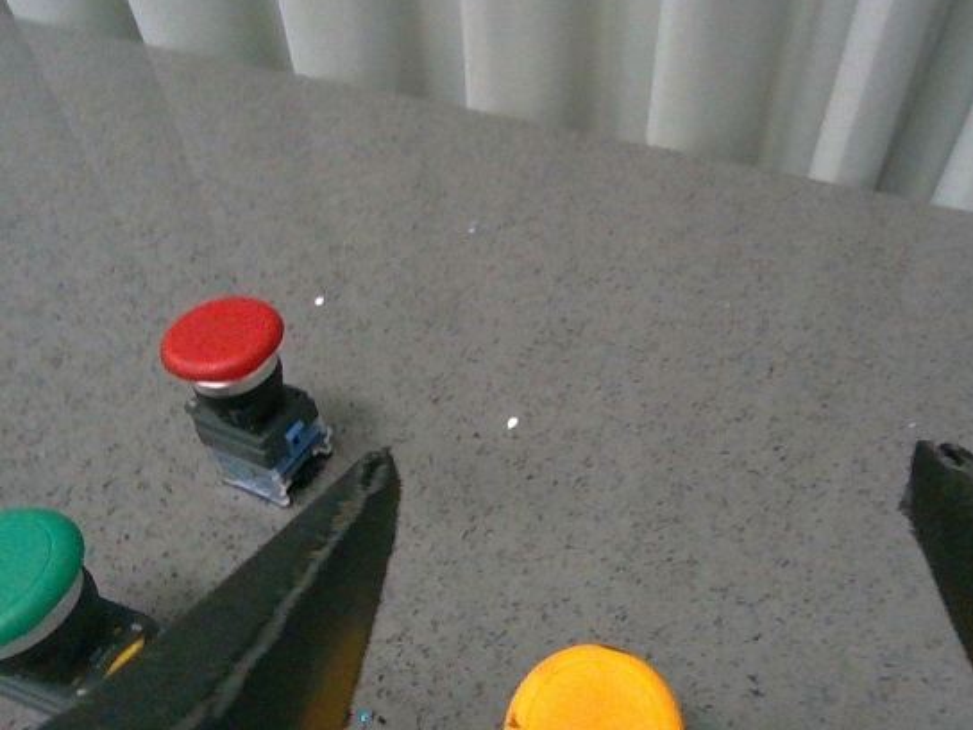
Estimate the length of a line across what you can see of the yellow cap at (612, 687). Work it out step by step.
Physical span ≈ 3.4 cm
Edge pixels: (517, 687), (669, 687)
Span in pixels = 669 - 517 = 152 px
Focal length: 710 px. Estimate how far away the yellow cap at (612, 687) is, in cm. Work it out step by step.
Distance = focal length · physical span / span in pixels = 710 · 3.4 / 152 = 15.9 cm
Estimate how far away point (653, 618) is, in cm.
24.5
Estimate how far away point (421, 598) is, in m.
0.248
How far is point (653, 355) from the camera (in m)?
0.342
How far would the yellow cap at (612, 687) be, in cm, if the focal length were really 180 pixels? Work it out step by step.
Distance = focal length · physical span / span in pixels = 180 · 3.4 / 152 = 4.0 cm
